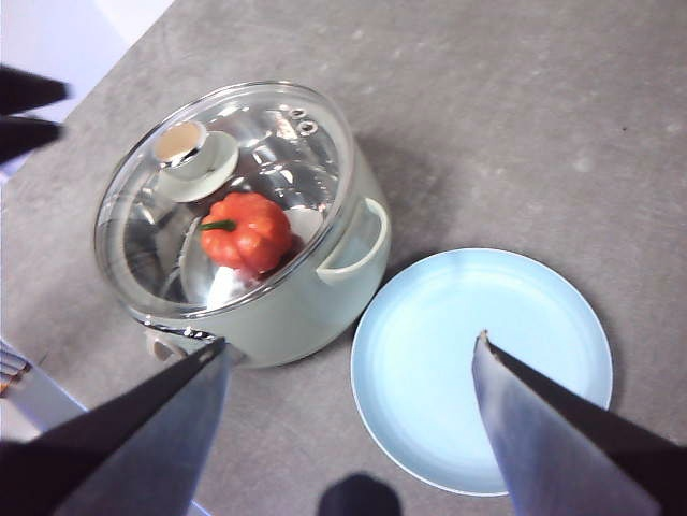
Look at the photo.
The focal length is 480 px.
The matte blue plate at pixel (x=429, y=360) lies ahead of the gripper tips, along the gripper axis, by 24.2 centimeters.
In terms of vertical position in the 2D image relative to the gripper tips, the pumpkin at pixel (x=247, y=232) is further up.
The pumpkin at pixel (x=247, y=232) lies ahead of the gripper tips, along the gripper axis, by 27.6 centimeters.
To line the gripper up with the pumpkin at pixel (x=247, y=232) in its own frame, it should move 8.8 centimeters left and 5.8 centimeters down.
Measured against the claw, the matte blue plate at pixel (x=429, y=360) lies right.
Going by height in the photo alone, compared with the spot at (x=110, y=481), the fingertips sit higher.
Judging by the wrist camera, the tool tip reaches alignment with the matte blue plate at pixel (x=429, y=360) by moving down.
